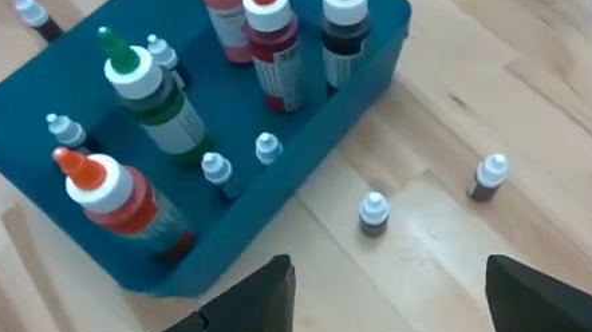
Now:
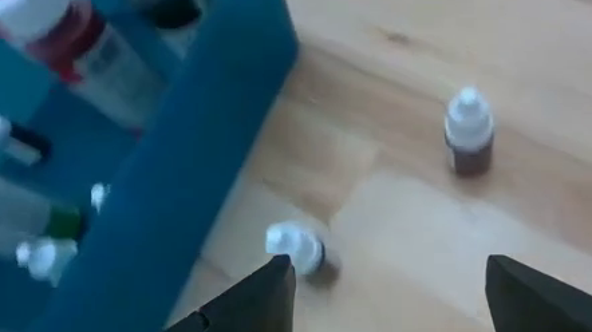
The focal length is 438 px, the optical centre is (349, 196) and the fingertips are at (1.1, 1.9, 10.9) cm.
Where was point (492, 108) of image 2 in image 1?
[507, 168]
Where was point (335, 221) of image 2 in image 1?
[390, 200]
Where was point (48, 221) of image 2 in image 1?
[202, 138]
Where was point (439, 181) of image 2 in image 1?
[459, 197]
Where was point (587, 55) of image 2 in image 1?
[567, 156]
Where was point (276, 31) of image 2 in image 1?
[387, 69]
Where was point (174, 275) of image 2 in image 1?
[275, 202]
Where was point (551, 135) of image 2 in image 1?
[531, 194]
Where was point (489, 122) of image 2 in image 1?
[504, 175]
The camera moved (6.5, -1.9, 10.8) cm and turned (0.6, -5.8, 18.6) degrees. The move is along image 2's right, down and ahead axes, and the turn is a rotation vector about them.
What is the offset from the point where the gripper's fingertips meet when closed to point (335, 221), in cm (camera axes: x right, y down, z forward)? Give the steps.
In image 1: (390, 200)
Lens distortion: small
Without the rotation = (390, 200) rotated by (-0.6, 5.8, -18.6) degrees = (434, 184)
Shift in x = 434 - 335 = 99 px
Pixels from centre = 434 - 349 = 85 px
Depth = (focal length * move right - pixels from centre * move ahead) / shift = (438 * 6.5 - 85 * 10.8) / 99 = (2847 - 918) / 99 = 1929 / 99 = 19.5 cm
Right of the camera = (x - centre x) * depth / focal length = (335 - 349) * 19.5 / 438 = -0.6 cm
Down from the camera = (y - centre y) * depth / focal length = (221 - 196) * 19.5 / 438 = 1.1 cm
Offset = (right, down, depth) - fingertips = (-0.6, 1.1, 19.5) - (1.1, 1.9, 10.9) = (-1.7, -0.8, 8.6) cm
Would the fingertips close on that exact spot? no
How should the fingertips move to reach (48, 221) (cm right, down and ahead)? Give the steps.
In image 1: (202, 138)
Lens distortion: small
Without the rotation = (202, 138) rotated by (-0.6, 5.8, -18.6) degrees = (240, 186)
Shift in x = 240 - 48 = 192 px
Pixels from centre = 240 - 349 = -109 px
Depth = (focal length * move right - pixels from centre * move ahead) / shift = (438 * 6.5 - (-109) * 10.8) / 192 = (2847 - (-1177.2)) / 192 = 4024.2 / 192 = 21.0 cm
Right of the camera ≈ -14.6 cm
Down from the camera ≈ 1.2 cm
Offset = (right, down, depth) - fingertips = (-14.6, 1.2, 21.0) - (1.1, 1.9, 10.9) = (-15.7, -0.7, 10.1) cm
Would the fingertips close on that exact spot? no
